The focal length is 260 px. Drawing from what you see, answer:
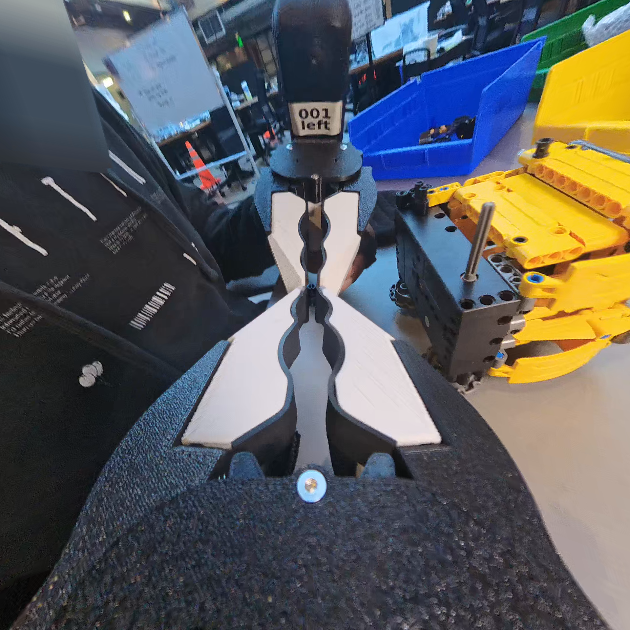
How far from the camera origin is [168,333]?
0.707 ft

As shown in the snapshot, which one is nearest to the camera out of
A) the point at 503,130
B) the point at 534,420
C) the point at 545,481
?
the point at 545,481

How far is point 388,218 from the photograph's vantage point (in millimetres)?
345

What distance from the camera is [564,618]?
3.9 cm

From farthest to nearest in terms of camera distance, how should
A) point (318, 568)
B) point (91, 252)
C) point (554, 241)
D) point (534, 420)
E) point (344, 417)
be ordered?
point (91, 252)
point (534, 420)
point (554, 241)
point (344, 417)
point (318, 568)

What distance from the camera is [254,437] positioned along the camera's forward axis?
65 millimetres

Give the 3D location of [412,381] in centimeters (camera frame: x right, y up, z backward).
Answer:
(2.9, -2.0, -7.9)

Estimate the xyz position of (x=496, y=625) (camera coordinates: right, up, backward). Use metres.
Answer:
(0.025, -0.043, -0.037)

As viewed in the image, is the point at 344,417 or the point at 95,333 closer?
the point at 344,417

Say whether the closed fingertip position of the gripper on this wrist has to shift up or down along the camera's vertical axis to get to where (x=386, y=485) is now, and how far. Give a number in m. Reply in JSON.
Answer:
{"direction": "down", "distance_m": 0.048}

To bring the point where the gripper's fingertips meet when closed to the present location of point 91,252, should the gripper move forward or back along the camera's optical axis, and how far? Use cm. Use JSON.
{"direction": "forward", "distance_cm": 3.6}

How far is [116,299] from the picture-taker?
0.634 feet

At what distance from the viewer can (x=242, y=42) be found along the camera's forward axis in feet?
14.557

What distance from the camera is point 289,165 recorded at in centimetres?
20.5

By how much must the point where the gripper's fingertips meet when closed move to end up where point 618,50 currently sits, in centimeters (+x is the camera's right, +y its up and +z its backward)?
(35.5, 29.6, -15.7)

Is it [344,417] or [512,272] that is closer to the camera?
[344,417]

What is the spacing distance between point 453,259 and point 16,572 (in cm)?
30.3

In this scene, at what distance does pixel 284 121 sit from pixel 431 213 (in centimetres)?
478.8

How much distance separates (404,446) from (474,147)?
0.440 m

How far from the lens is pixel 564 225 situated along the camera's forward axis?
120mm

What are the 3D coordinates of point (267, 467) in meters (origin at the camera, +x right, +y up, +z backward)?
(-0.033, -0.104, -0.181)

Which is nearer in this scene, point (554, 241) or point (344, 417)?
point (344, 417)

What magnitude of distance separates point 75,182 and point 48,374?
13.9 cm

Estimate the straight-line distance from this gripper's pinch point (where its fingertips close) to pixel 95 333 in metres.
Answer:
0.137

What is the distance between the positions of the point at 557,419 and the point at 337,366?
0.499 ft

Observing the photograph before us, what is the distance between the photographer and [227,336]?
0.844 feet

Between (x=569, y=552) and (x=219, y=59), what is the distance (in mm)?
6494
